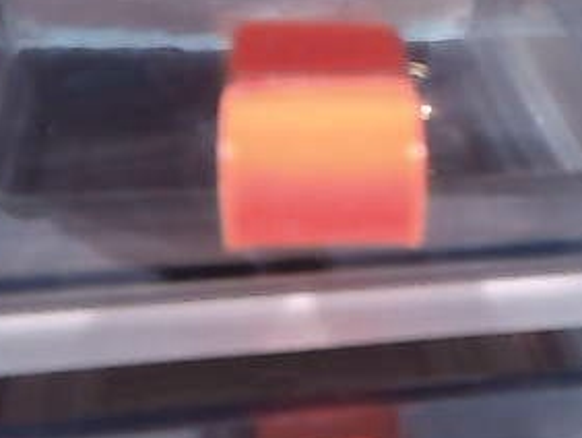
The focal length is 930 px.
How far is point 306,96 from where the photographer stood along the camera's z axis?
0.073 meters

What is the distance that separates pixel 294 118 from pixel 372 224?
0.010 meters

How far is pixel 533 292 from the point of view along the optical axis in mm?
96

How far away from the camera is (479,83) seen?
8.8cm

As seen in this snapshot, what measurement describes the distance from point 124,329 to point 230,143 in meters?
0.025

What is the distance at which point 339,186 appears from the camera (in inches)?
2.88

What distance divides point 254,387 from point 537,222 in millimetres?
37

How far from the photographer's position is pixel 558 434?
110mm

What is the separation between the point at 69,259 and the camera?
0.293ft

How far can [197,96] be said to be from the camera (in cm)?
8.5

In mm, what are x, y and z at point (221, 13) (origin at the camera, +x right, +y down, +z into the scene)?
(-6, -17, 81)

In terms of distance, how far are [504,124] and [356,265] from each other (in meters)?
0.020

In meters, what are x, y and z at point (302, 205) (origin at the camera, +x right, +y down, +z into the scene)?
(0.001, -0.001, 0.074)

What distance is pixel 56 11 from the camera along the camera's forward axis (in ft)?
0.263

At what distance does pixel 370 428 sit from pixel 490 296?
2.3cm

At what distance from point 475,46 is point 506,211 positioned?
0.74 inches

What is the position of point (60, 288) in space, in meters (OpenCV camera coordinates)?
(-0.021, 0.006, 0.090)

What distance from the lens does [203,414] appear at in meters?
0.105
